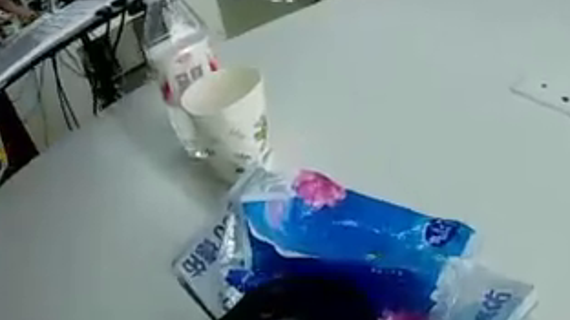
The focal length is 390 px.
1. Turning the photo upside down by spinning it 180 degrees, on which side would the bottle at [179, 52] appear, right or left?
Right
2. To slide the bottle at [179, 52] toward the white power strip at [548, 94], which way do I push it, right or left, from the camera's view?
Right
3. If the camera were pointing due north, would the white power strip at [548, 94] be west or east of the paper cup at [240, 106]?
East
